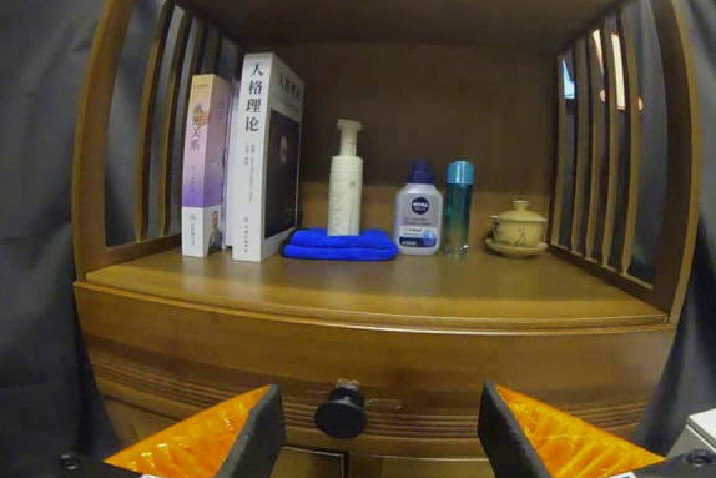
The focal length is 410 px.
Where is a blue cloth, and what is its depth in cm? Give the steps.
Pixel: (369, 247)
Edge pixels: (286, 244), (394, 244)
Size in pixels = 394 − 286 = 108 px
Actual size ≈ 13.0 cm
Depth = focal length × actual size ÷ size in pixels = 410 × 13.0 ÷ 108 = 49.4 cm
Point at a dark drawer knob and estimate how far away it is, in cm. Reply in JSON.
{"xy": [342, 412], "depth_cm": 26.6}
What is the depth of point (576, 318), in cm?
29.3
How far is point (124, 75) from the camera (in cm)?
76.2
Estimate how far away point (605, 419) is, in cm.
28.9
